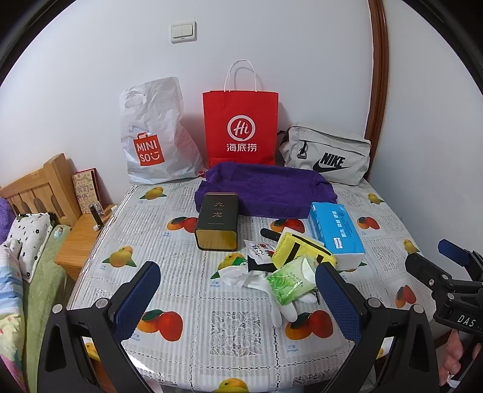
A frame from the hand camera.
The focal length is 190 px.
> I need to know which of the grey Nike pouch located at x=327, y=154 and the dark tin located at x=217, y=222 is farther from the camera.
the grey Nike pouch
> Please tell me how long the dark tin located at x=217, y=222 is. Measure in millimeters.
~128 millimetres
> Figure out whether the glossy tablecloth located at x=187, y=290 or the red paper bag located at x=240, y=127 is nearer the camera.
the glossy tablecloth
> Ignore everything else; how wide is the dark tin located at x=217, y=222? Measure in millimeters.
~77 millimetres
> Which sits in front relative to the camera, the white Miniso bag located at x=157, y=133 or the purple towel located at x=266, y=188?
the white Miniso bag
